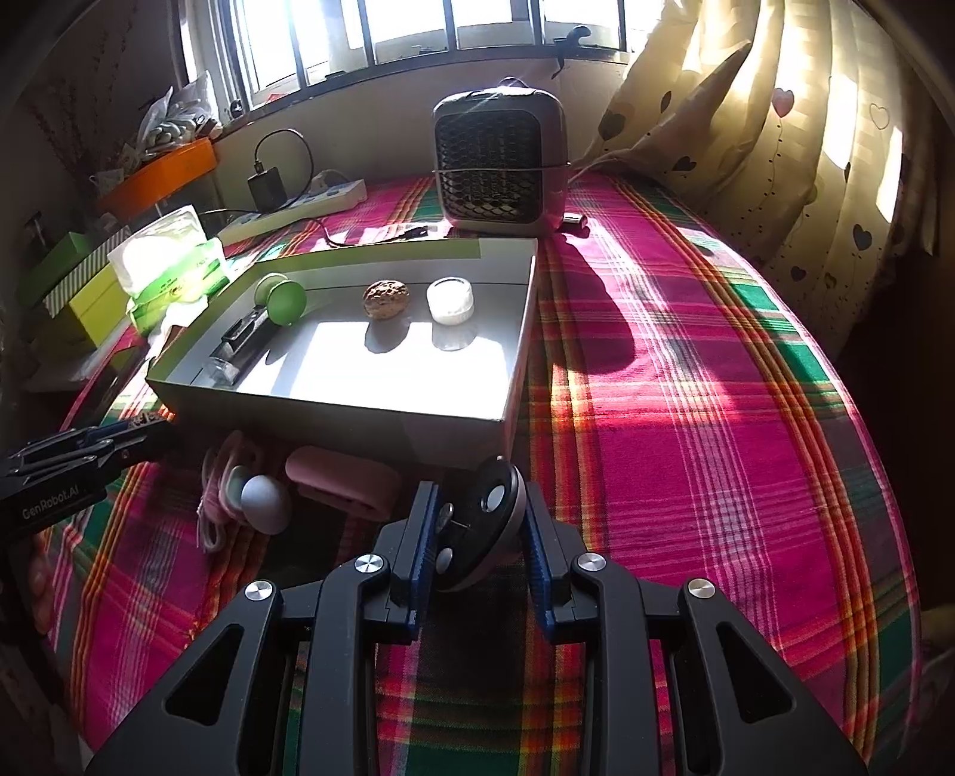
<question>Would you mind estimating how wide the walnut is? Reply in plain English.</question>
<answer>Roughly 1.2 inches.</answer>
<question>Which one is closer to the lens, the walnut or the small grey heater, in this image? Reply in plain English.</question>
<answer>That's the walnut.</answer>
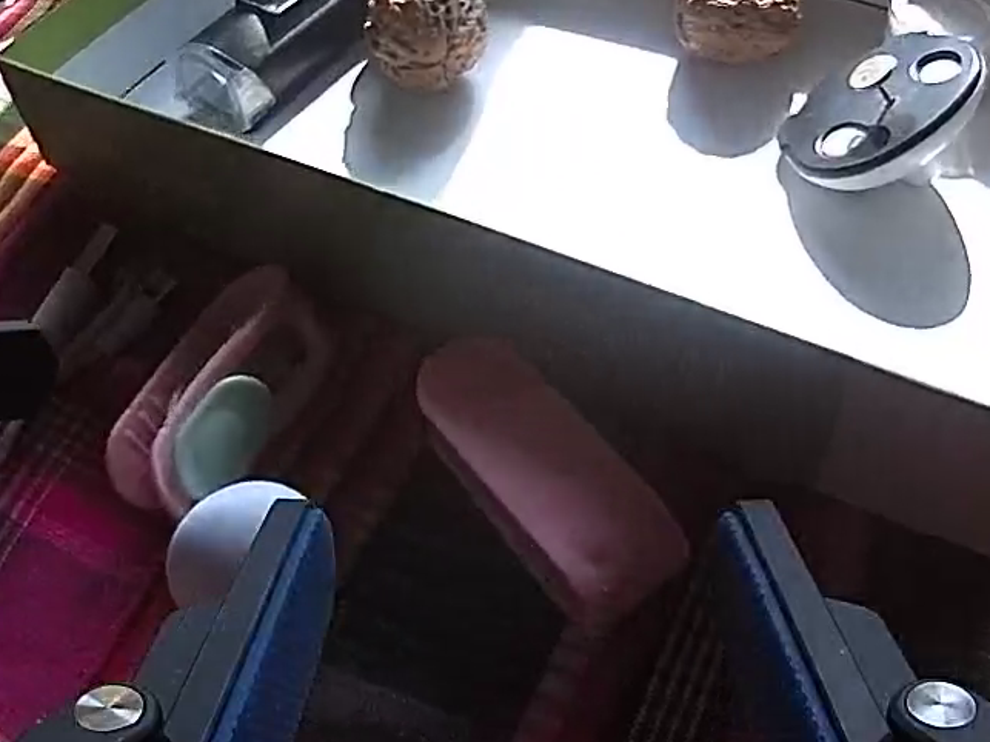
<question>Would you mind estimating how wide the pink case at (559, 491) is? Reply in plain English.</question>
<answer>Roughly 0.8 inches.</answer>
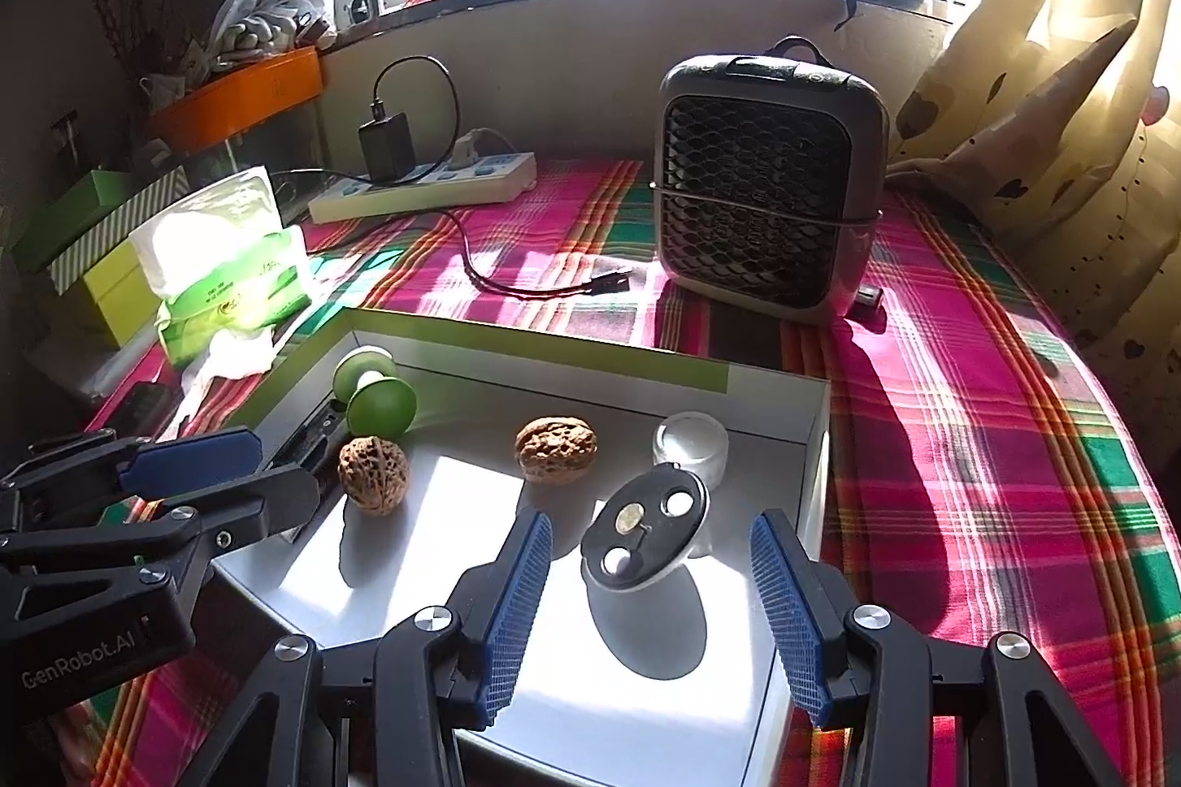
<question>Would you mind estimating how wide the black round disc-shaped gadget is? Reply in plain English.</question>
<answer>Roughly 1.8 inches.</answer>
